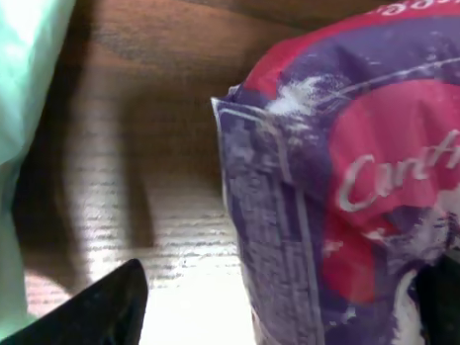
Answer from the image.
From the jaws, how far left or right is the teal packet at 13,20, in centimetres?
5.8 cm to the left
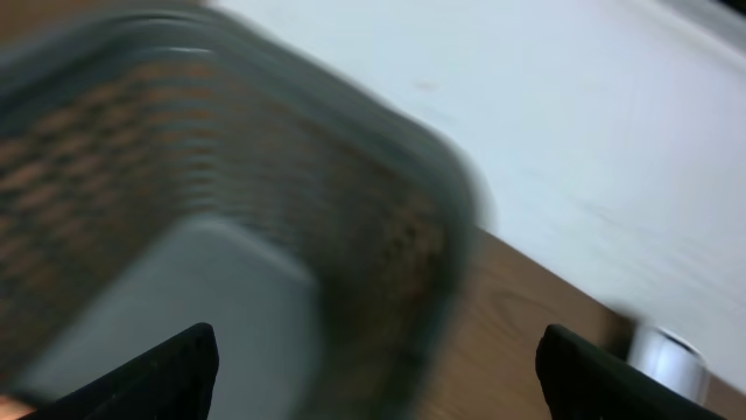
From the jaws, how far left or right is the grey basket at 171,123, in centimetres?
18.4 cm to the left
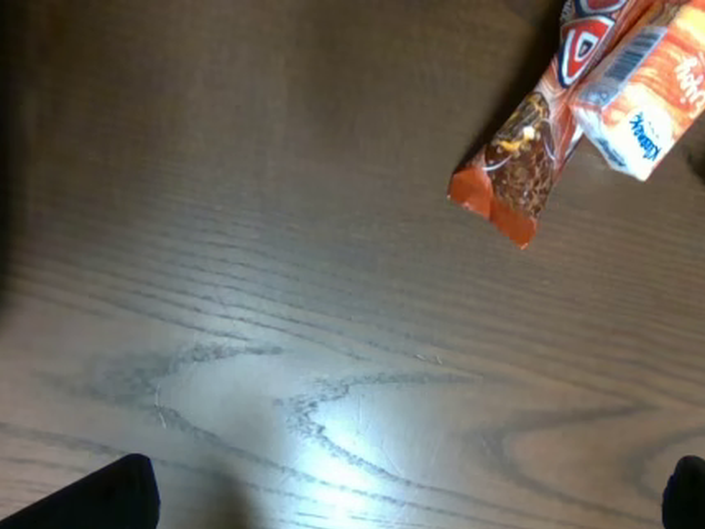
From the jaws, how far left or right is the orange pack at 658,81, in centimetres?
11.0 cm to the right
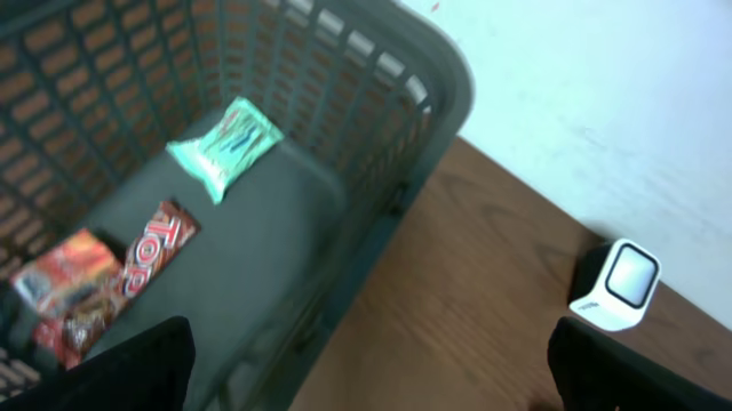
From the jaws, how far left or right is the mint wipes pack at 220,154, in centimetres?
17.5 cm to the left
